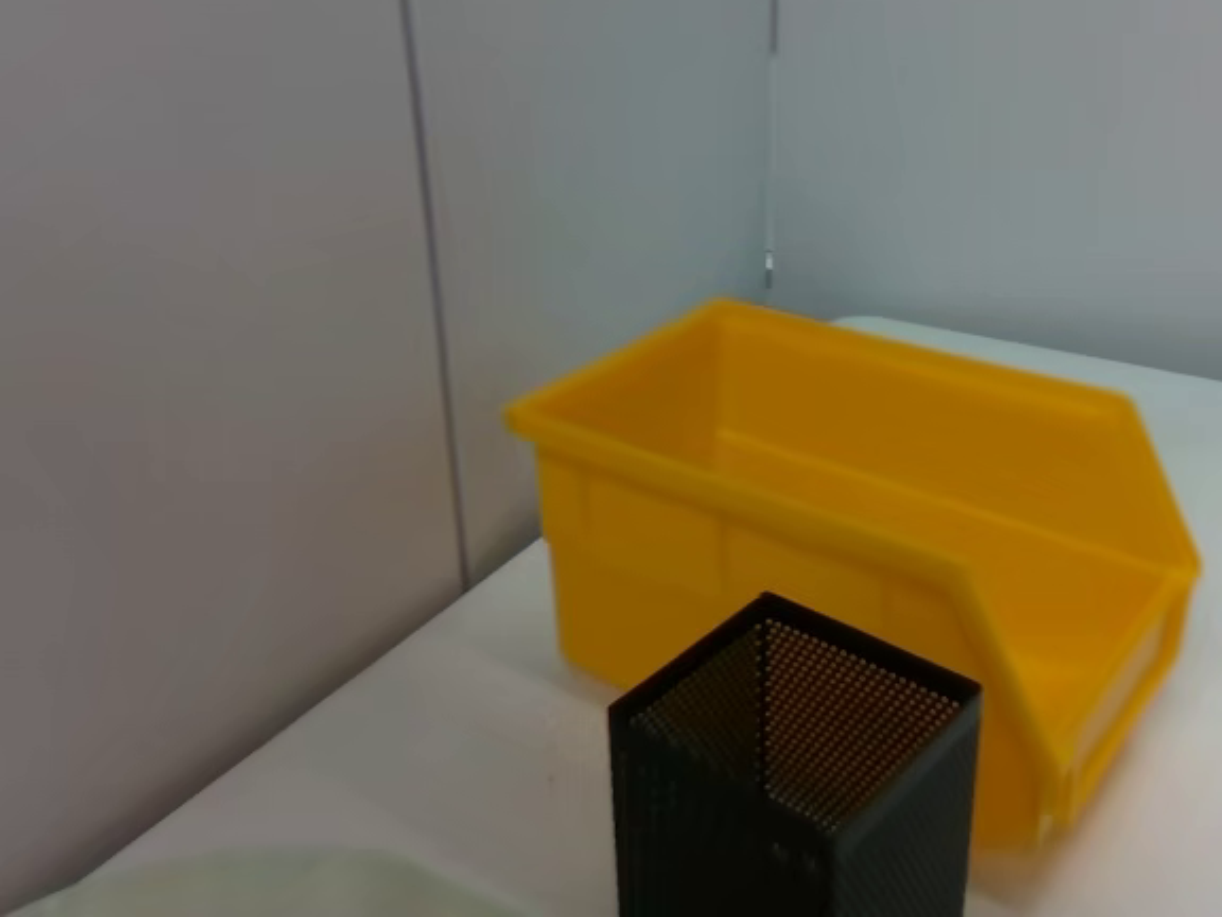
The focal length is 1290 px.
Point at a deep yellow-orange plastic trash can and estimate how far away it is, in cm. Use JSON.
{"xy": [972, 512], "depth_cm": 51.1}
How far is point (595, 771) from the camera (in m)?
0.470
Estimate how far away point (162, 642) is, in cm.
44.0
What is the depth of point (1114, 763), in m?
0.469
